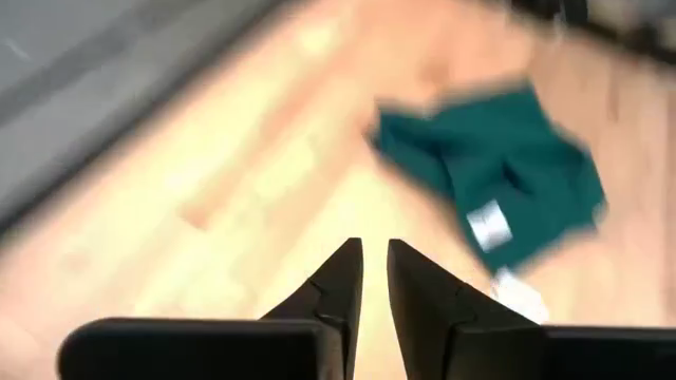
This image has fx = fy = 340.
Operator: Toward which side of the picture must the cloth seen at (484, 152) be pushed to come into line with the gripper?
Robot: left
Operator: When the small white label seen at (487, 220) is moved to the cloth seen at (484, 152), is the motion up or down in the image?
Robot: up
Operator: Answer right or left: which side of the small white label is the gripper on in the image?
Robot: left
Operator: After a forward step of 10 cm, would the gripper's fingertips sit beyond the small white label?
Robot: No.
